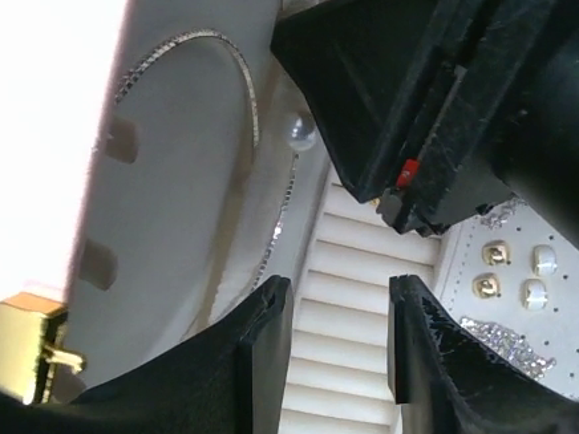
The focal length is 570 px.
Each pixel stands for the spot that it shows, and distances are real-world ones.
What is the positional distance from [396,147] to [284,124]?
0.102 m

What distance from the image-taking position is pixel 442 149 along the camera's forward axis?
125mm

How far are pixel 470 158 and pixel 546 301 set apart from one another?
161 mm

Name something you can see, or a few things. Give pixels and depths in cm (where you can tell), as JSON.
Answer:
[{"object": "ribbed ring rolls", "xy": [344, 385]}, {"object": "thin silvery hoop", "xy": [213, 35]}, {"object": "pearl", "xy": [300, 137], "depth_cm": 24.8}]

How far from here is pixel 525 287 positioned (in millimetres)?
255

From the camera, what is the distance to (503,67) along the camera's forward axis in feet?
0.349

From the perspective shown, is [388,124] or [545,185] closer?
[545,185]

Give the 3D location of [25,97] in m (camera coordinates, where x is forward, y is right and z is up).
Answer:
(0.093, -0.040, 0.018)

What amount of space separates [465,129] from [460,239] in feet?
0.472

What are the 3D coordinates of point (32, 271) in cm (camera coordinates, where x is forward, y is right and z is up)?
(9.7, -4.0, -0.8)

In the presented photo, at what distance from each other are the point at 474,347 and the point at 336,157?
8.7 centimetres

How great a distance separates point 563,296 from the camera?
0.831 ft

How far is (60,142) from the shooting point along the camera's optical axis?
9.3 cm

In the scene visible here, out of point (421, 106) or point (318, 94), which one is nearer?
point (421, 106)

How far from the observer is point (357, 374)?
0.270 metres

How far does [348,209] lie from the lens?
0.855ft

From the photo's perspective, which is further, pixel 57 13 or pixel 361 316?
pixel 361 316

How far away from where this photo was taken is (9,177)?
3.77 inches
